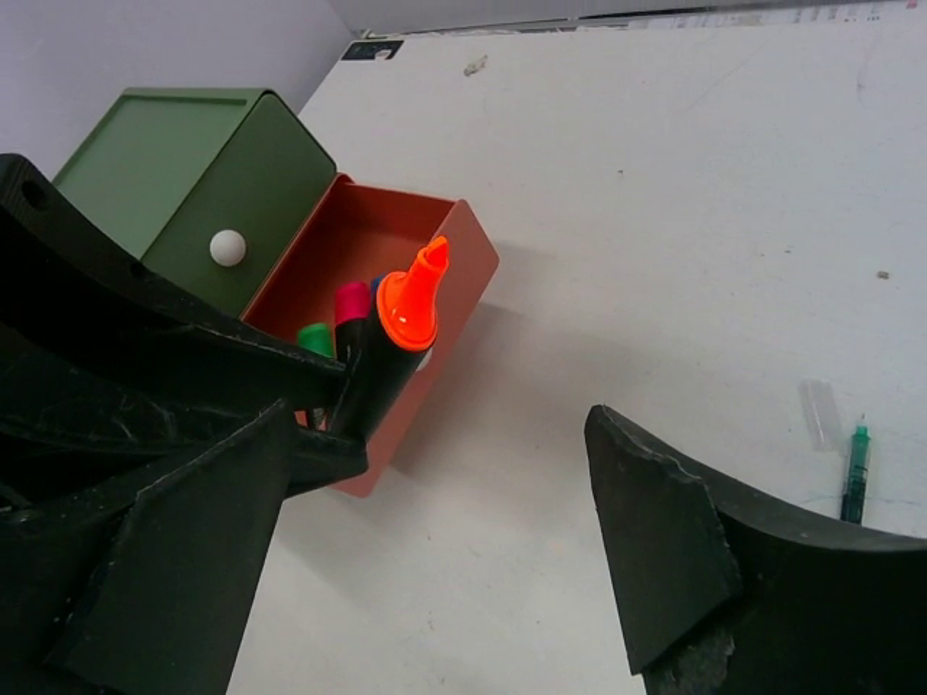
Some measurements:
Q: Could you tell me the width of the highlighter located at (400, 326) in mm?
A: 20mm, roughly.
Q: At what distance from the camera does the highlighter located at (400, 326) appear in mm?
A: Depth: 144mm.
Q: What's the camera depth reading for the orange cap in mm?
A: Roughly 143mm from the viewpoint.
